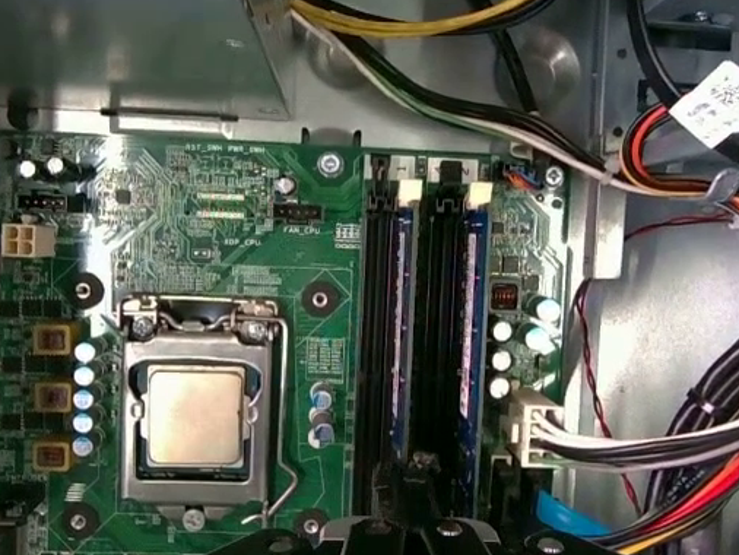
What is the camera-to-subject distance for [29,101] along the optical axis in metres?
0.174

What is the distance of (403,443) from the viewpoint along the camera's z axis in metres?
0.180

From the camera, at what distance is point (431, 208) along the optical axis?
177 millimetres

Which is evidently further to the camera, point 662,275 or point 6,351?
point 662,275

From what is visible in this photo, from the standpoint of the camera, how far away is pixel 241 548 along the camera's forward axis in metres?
0.101

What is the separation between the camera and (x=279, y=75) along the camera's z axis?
5.62 inches

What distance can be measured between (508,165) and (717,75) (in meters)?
0.075

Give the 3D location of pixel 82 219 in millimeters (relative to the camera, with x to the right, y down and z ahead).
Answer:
(-91, -18, 181)

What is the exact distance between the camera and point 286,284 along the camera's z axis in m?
0.186

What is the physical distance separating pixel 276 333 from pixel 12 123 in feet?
0.355

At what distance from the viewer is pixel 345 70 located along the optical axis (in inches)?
7.54

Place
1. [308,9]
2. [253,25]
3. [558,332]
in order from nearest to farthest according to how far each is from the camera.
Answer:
[253,25], [308,9], [558,332]

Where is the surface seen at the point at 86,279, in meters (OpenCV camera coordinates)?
(-0.089, 0.001, 0.182)

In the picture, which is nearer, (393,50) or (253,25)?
(253,25)

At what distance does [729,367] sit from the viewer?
0.149m

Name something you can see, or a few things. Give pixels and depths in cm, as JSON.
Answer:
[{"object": "power supply housing", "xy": [89, 8], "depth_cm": 9.8}, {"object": "CPU socket", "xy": [196, 416], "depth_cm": 18.1}, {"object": "motherboard", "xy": [234, 213], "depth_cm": 18.4}]

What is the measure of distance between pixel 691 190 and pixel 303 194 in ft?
0.382

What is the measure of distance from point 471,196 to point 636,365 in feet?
0.322
